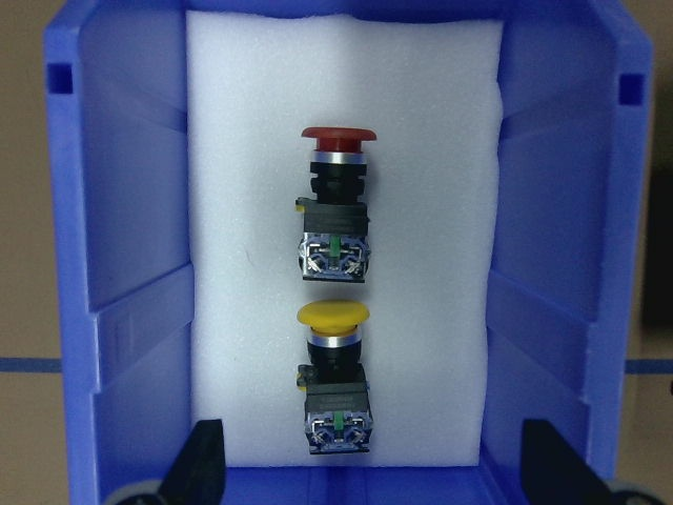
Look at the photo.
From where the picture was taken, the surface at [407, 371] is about 11.2 inches away.
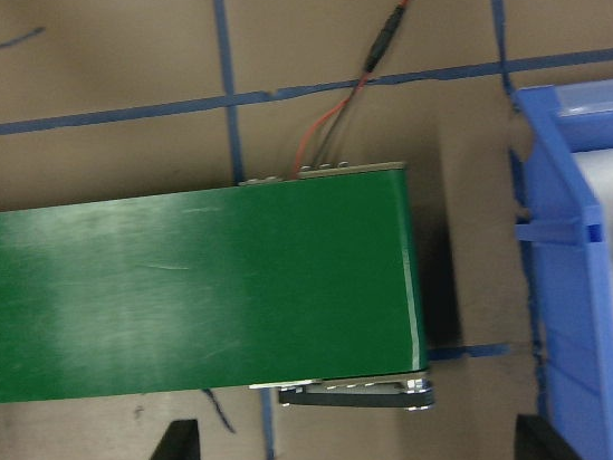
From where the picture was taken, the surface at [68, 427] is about 18.9 inches away.
